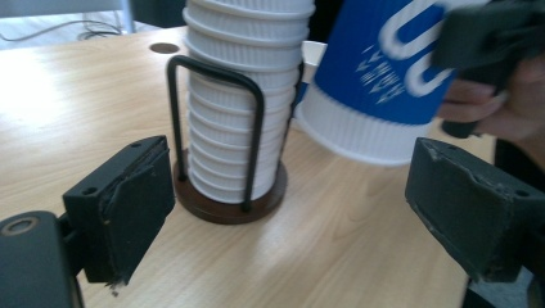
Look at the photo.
The distance of the surface at 149,95 from the cup at 378,77 is about 0.316 metres.
Along the camera's viewing axis, the cup at 378,77 is 0.127 metres out.
The depth of the surface at 111,193 is 0.068 metres.
